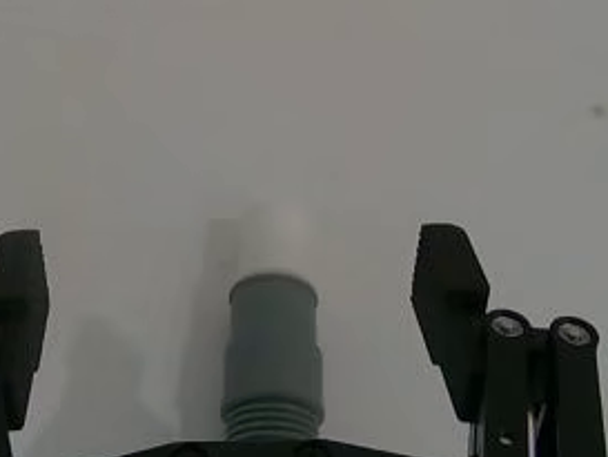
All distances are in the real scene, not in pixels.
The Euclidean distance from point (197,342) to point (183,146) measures 8 cm.
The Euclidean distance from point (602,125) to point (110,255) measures 20 cm.
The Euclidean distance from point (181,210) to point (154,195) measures 1 cm.
